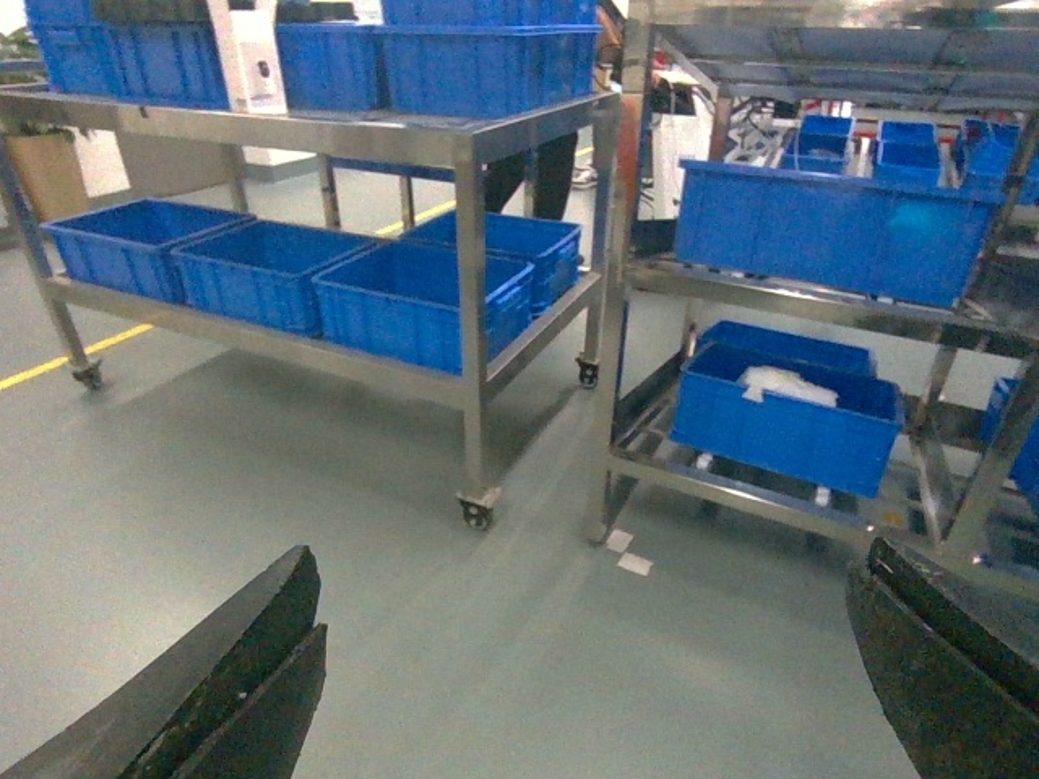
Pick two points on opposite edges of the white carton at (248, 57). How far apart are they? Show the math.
Physical span ≈ 12.0 cm
Endpoints: (220, 60), (278, 54)
Span in the image = √((278 − 220)² + (60 − 54)²) = 58 px
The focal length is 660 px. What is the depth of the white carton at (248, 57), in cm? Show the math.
Distance from the camera = focal length × physical span / span in the image = 660 × 12.0 / 58 = 136.6 cm
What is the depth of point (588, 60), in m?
1.543
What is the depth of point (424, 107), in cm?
145.1
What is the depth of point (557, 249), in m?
1.627
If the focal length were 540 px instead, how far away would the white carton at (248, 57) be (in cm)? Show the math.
Distance from the camera = focal length × physical span / span in the image = 540 × 12.0 / 58 = 111.7 cm
